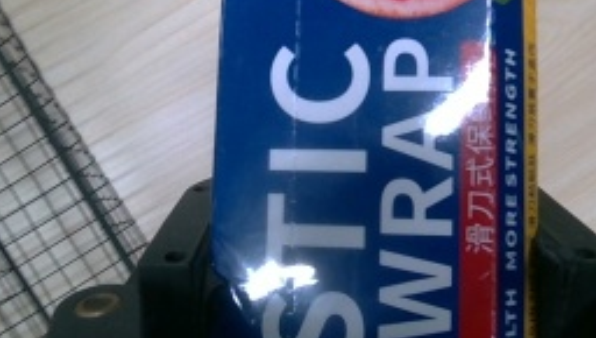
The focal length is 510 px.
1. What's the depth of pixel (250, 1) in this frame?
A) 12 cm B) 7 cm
B
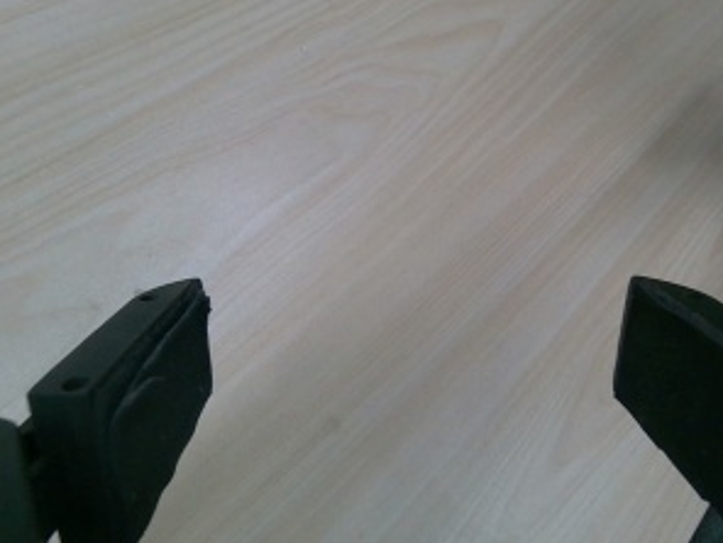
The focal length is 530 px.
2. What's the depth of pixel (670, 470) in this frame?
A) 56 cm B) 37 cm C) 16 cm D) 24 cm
D
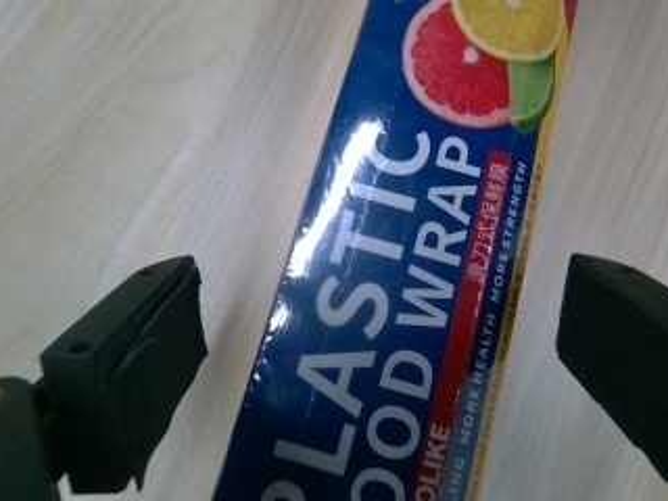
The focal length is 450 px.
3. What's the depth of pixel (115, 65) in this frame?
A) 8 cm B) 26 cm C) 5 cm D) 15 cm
D
